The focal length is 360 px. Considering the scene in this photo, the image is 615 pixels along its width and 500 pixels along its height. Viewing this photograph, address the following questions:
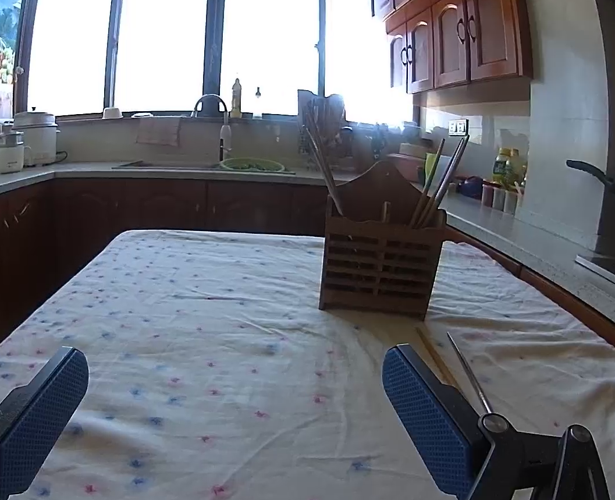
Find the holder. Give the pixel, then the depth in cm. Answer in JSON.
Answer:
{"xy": [380, 265], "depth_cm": 42.8}

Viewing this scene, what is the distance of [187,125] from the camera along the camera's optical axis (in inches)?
71.12

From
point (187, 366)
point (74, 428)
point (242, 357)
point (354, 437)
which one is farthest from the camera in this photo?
point (242, 357)

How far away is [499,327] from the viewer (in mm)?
429

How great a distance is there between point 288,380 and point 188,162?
5.837ft

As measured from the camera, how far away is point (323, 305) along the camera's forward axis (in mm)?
449

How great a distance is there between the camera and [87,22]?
1.656 m

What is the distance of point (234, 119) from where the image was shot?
185.2 cm

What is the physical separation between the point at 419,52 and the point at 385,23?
41.3 centimetres

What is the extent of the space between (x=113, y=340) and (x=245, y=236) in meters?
0.418

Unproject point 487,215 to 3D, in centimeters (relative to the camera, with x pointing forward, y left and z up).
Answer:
(101.4, -56.7, 10.3)

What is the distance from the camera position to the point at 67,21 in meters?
1.617

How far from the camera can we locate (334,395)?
28.5 centimetres

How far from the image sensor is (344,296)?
17.44 inches

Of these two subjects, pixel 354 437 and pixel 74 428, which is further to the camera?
pixel 354 437

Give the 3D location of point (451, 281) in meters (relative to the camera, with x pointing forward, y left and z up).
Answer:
(0.584, -0.250, -0.053)

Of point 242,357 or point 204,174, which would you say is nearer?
point 242,357

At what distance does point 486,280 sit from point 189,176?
3.862 feet
